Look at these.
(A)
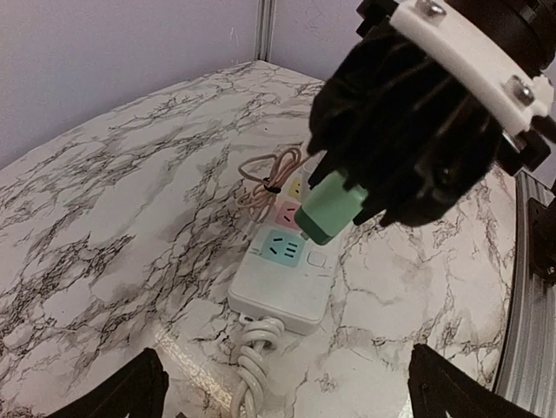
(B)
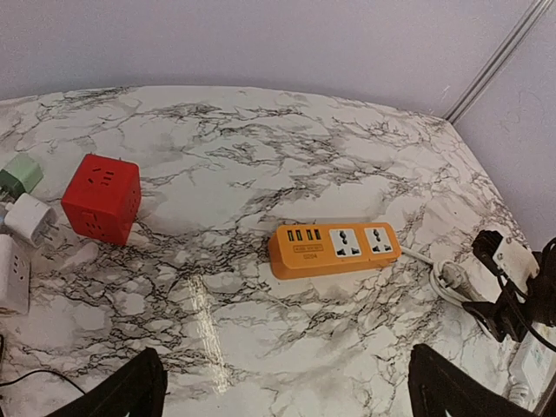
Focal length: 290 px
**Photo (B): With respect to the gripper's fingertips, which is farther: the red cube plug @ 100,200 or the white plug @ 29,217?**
the white plug

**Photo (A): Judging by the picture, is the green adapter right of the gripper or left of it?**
right

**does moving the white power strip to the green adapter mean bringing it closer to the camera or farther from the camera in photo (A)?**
closer

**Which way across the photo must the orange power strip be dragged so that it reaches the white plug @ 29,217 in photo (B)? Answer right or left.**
left

